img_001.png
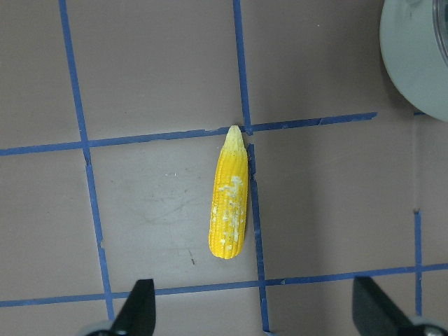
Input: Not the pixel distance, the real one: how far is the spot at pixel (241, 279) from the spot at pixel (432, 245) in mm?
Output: 298 millimetres
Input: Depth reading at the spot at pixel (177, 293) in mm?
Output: 514 millimetres
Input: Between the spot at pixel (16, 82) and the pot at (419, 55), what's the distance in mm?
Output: 529 millimetres
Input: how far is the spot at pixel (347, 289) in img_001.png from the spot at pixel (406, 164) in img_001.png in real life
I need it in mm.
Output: 212 millimetres
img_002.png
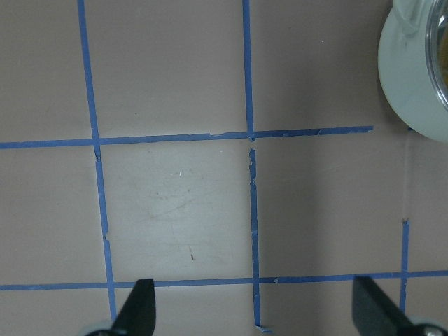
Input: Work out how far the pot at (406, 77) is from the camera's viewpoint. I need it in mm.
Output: 397 millimetres
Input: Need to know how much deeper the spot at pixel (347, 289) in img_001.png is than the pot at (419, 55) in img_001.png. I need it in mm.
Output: 151 millimetres
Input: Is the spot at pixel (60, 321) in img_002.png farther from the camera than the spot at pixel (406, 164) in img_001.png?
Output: yes
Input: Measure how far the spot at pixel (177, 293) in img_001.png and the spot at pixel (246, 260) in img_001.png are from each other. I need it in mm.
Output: 121 millimetres
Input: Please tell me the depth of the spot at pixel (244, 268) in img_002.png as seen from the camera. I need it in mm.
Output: 537 millimetres
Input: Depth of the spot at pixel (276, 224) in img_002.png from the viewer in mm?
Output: 524 millimetres
